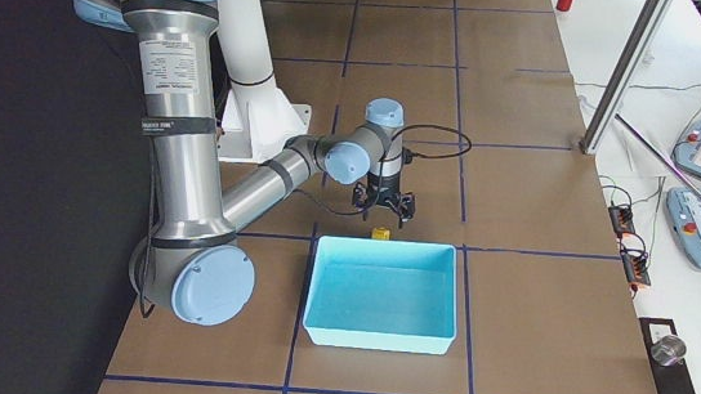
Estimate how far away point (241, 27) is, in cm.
114.6
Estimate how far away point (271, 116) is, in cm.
137.9
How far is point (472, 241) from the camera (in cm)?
125.3
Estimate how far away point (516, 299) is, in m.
1.152
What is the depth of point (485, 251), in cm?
123.0
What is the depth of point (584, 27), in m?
2.047
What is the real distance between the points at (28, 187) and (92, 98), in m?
0.272
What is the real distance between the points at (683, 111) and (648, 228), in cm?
63.9
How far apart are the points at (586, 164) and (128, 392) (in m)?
1.348
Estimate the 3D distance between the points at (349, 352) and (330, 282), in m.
0.189
